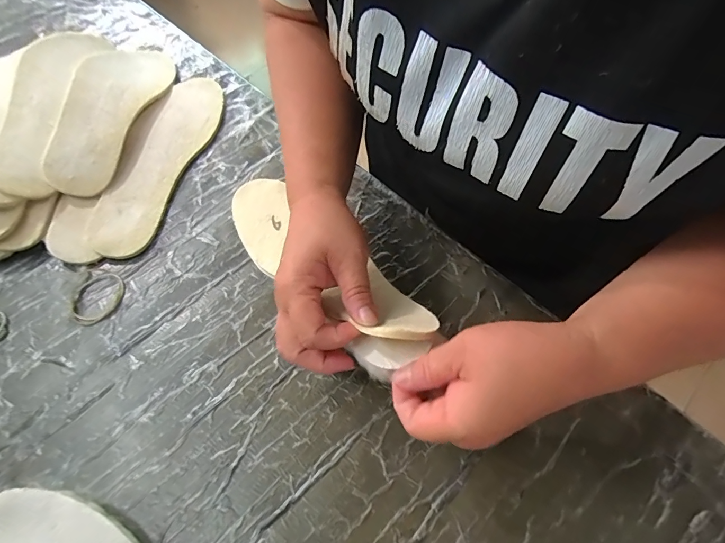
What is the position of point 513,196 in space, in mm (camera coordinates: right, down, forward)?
(96, -47, 255)

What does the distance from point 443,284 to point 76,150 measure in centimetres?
41.5

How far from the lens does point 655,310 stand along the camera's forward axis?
0.229 metres

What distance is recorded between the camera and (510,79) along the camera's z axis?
0.668 feet

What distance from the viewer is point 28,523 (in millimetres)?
278

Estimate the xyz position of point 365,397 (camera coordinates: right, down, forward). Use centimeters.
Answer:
(0.2, 10.9, 34.1)

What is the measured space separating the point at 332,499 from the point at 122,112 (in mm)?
473

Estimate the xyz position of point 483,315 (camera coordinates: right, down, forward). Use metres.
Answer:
(0.114, 0.042, 0.376)

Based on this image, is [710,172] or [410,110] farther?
[410,110]

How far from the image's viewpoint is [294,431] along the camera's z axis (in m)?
0.328

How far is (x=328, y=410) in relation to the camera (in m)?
0.336

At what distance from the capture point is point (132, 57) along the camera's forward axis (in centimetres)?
54.5

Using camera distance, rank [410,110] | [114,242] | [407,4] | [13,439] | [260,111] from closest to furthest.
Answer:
[407,4], [410,110], [13,439], [114,242], [260,111]

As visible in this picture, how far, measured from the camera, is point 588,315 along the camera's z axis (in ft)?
0.794

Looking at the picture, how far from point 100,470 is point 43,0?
2.478 ft

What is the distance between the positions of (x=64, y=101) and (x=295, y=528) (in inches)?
19.71

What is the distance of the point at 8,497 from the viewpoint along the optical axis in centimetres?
28.6

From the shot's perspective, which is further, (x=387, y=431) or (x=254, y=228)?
(x=254, y=228)

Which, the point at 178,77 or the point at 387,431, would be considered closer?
the point at 387,431

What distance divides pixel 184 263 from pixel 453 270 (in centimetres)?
27.4

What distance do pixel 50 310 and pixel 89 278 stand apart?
0.045 m

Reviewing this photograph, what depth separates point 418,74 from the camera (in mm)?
240

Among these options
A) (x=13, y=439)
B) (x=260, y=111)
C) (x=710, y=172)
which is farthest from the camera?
(x=260, y=111)
